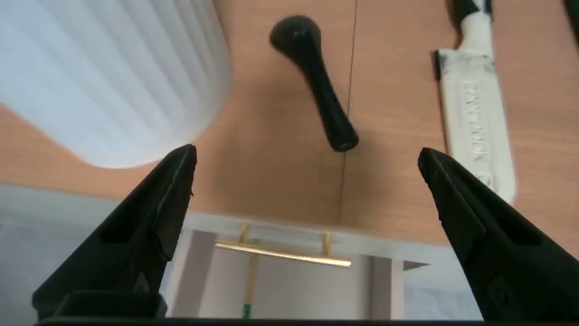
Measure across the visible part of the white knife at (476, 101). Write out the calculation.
Real span ≈ 4.7 cm
Opposite edges: (444, 106), (500, 98)
Apparent span = √((500 - 444)² + (106 - 98)²) = 57 px
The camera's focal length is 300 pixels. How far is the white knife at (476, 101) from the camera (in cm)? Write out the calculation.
Depth = focal length · real span / apparent span = 300 · 4.7 / 57 = 24.7 cm
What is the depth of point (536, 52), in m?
0.28
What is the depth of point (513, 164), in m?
0.23
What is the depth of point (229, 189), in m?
0.23
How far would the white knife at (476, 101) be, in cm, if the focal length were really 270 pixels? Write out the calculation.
Depth = focal length · real span / apparent span = 270 · 4.7 / 57 = 22.3 cm
